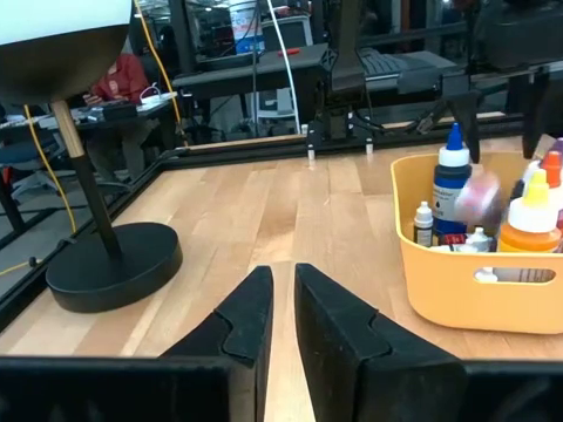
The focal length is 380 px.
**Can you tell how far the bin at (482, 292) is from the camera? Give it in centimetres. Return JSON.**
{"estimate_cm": 27.8}

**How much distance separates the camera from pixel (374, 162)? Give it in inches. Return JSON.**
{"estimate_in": 26.8}

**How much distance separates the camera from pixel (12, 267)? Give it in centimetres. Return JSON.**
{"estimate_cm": 196.6}

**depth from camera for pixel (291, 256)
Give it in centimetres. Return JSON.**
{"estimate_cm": 43.1}

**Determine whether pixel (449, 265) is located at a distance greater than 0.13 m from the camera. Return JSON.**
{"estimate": true}

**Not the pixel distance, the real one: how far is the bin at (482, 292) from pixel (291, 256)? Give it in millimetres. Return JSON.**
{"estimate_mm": 201}

